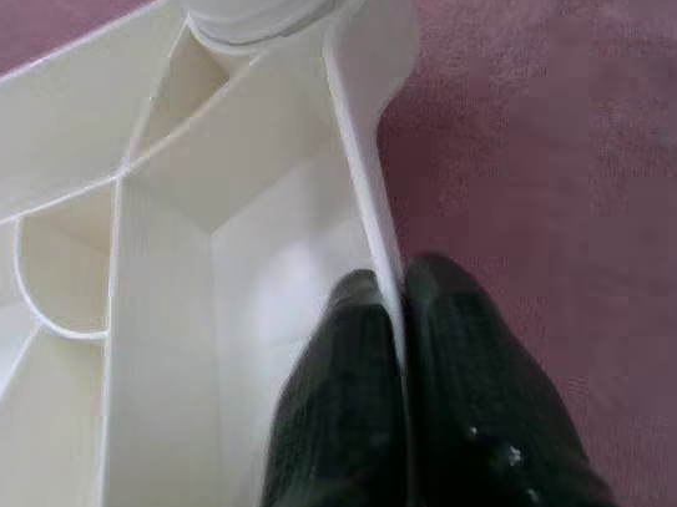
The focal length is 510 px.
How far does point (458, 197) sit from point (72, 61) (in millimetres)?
132

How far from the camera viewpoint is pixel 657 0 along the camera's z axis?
14.6 centimetres

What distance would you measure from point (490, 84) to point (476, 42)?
0.058 feet

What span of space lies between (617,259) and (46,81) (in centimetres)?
18.6

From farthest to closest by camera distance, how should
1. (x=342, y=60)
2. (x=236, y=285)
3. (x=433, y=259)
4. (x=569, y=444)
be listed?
(x=236, y=285), (x=342, y=60), (x=433, y=259), (x=569, y=444)

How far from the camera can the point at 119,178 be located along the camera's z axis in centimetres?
14.5

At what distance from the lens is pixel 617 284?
122 millimetres

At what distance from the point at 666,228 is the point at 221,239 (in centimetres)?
12.7

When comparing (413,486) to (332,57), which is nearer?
(413,486)

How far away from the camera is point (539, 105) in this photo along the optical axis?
0.148 metres

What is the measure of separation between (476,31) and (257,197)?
9.1 cm

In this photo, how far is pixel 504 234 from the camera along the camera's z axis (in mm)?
137

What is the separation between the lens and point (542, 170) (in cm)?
14.0

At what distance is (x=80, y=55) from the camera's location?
164 mm

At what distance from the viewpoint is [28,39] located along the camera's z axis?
260mm

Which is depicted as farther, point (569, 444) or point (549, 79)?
point (549, 79)

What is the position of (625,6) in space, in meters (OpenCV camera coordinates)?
(0.087, -0.075, 0.149)

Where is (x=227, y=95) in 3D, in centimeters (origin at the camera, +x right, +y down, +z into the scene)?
(-3.0, -4.3, 13.6)

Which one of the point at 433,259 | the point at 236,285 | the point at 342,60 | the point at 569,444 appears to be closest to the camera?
the point at 569,444

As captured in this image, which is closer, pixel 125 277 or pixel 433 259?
pixel 433 259

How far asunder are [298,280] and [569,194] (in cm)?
7.9

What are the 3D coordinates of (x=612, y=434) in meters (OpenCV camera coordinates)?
(0.060, 0.040, 0.111)

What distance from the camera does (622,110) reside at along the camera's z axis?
0.456 feet
